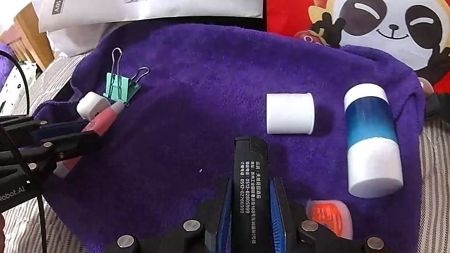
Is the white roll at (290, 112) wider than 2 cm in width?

yep

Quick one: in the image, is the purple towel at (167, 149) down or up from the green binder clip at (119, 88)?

down

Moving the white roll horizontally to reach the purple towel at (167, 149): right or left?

left

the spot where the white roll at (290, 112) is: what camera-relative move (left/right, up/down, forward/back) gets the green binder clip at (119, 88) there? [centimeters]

right: 15.3 cm, down: 2.8 cm, back: 4.1 cm

